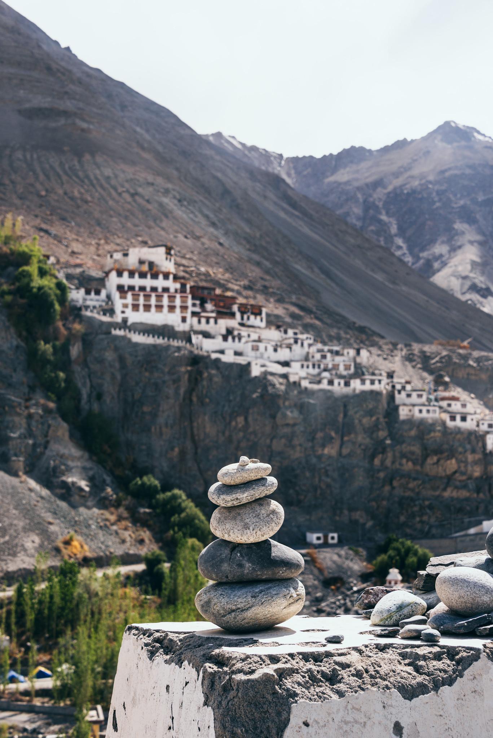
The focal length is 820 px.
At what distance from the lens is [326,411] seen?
6450 cm

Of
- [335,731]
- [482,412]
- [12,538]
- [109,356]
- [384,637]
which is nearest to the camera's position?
[335,731]

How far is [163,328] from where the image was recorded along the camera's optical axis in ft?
216

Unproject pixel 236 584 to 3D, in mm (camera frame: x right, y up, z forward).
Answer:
(-128, -2640, 9992)

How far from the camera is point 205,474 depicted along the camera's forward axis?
61781 millimetres

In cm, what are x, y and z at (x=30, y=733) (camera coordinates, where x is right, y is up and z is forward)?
(-853, -1441, 3219)

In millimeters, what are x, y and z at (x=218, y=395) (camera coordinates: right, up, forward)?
(-2222, -2095, 63594)

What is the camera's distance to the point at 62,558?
4750cm

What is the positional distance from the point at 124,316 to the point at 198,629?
57073mm

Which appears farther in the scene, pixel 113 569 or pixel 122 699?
pixel 113 569

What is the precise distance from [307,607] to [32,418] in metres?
22.2

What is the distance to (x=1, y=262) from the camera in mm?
63531

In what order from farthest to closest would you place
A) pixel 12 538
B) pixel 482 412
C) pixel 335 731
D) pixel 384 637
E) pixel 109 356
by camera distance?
pixel 482 412 → pixel 109 356 → pixel 12 538 → pixel 384 637 → pixel 335 731

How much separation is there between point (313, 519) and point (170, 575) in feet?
53.8

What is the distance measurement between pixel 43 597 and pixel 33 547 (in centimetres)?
539

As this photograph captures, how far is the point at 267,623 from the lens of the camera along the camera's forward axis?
9.61m

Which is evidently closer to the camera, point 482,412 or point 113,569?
point 113,569

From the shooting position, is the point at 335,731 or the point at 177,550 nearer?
the point at 335,731

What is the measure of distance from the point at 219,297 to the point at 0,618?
129ft

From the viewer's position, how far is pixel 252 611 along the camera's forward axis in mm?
9445

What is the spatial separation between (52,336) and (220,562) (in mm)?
52988

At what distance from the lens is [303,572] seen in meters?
52.4

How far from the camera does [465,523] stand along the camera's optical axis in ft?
202
